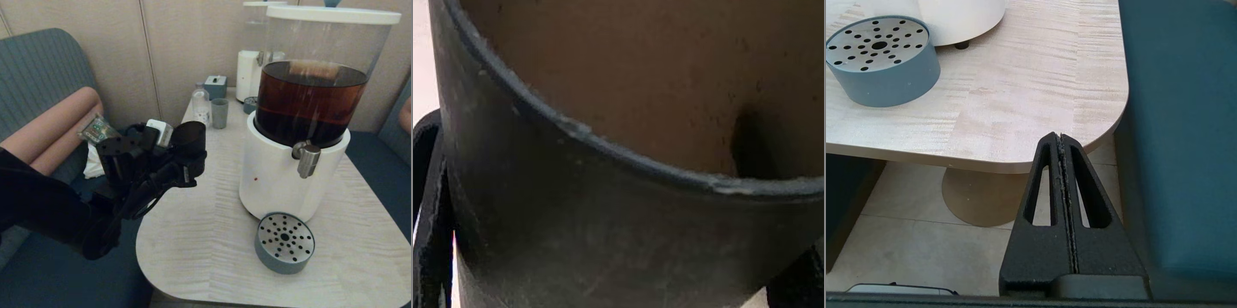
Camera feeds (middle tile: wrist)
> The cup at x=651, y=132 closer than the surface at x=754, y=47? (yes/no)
no
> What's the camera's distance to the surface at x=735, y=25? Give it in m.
0.159 metres
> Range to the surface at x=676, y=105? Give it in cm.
18.2 centimetres
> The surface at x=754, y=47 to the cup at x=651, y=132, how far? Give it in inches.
1.9 inches
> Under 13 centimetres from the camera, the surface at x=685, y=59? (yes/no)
no
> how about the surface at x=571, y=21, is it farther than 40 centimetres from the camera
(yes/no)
no
